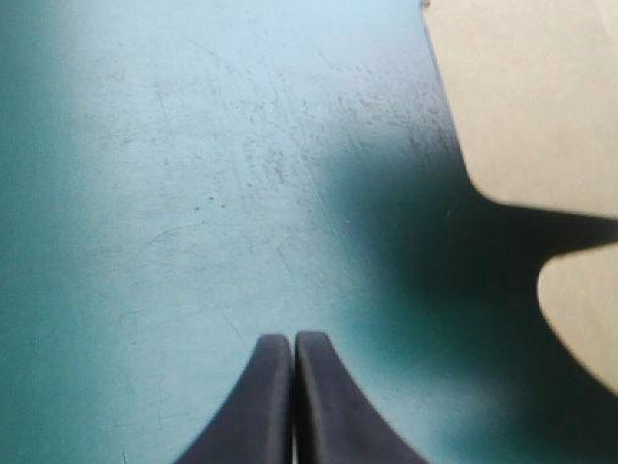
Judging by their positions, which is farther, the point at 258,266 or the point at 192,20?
the point at 192,20

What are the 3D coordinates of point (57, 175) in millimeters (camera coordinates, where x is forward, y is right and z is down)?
(354, -150, -34)

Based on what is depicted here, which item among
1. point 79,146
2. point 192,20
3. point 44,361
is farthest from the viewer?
point 192,20

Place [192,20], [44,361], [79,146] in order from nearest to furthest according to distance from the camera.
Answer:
[44,361]
[79,146]
[192,20]

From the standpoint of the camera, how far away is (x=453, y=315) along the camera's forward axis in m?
0.333

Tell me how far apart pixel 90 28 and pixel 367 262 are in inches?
12.08

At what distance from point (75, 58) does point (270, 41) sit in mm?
162

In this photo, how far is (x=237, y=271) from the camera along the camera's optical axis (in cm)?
32.7

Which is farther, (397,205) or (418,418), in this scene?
(397,205)

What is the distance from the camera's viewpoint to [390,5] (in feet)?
2.013

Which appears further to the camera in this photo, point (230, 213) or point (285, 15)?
point (285, 15)

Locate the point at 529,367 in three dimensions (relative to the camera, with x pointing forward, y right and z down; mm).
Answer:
(318, 114, 70)

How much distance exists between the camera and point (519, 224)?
1.316ft

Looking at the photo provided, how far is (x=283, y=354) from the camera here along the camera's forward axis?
0.105 m

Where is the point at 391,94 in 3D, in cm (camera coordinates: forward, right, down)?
(49.1, 6.7, -11.3)

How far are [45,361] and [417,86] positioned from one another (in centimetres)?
36.4

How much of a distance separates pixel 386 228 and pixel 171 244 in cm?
13.1

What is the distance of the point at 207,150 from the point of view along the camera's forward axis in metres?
0.397

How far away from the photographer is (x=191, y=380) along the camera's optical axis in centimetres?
27.5

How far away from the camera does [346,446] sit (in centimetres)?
7.8

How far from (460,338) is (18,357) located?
217 millimetres

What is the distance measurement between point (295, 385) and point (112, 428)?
184 mm

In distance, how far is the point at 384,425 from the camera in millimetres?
84
